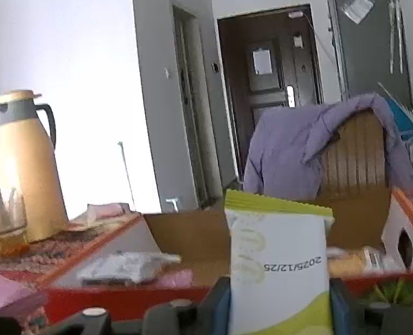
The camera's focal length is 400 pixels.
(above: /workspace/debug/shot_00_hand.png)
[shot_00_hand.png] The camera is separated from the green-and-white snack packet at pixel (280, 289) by 0.1 meters.
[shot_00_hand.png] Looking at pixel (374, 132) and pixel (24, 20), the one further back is pixel (24, 20).
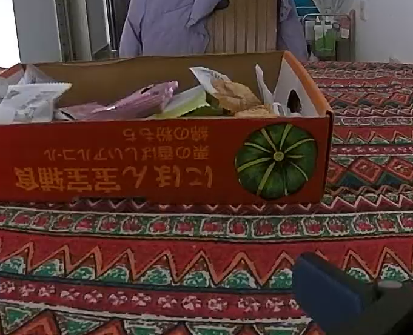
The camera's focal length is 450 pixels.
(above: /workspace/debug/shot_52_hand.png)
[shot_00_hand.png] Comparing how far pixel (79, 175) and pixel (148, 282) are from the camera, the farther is pixel (79, 175).
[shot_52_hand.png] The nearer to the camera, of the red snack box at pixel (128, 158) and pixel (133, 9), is the red snack box at pixel (128, 158).
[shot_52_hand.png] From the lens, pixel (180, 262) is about 0.3 meters away.
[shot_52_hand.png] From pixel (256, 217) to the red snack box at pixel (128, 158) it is 0.1 meters.
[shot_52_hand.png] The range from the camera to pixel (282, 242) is 0.3 meters.
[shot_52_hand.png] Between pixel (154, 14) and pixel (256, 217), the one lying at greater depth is pixel (154, 14).
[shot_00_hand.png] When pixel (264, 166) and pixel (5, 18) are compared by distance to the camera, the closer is pixel (264, 166).
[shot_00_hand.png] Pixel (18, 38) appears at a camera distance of 3.2 meters.
